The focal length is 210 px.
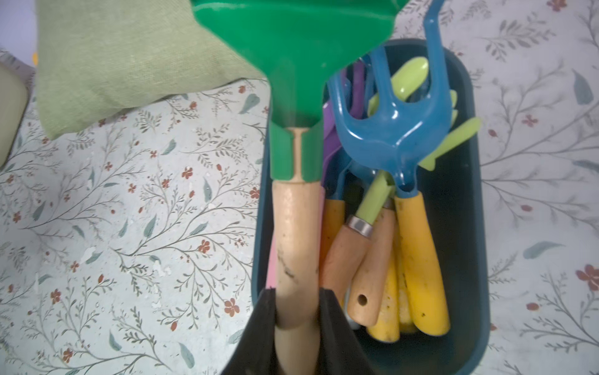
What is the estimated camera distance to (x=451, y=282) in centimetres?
16.6

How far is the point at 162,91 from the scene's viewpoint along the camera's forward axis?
248mm

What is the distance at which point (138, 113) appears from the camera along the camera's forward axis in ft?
1.08

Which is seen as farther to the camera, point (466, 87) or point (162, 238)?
point (162, 238)

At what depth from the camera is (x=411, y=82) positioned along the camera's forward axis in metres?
0.13

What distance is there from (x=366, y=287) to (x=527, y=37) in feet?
0.96

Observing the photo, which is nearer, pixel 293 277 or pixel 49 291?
pixel 293 277

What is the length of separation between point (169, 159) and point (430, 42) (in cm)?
31.9

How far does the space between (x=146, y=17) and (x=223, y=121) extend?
0.393 feet

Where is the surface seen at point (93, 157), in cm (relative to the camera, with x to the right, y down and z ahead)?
(-32.9, -4.0, 33.6)

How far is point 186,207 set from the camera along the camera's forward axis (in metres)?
0.28

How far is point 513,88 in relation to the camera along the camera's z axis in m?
0.21

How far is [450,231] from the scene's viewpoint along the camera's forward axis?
0.17 m

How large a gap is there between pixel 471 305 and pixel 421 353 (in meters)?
0.05

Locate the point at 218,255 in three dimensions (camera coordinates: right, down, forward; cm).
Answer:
(-9.5, 8.1, 25.4)

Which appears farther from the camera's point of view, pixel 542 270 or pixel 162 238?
pixel 162 238

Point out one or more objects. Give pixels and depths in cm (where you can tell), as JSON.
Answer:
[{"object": "blue hand fork", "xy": [389, 127], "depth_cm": 13.4}, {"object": "rake", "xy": [293, 52]}, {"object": "storage box", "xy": [479, 259], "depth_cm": 13.7}, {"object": "floral mat", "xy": [129, 227], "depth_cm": 29.3}]

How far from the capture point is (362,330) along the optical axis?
0.18 metres
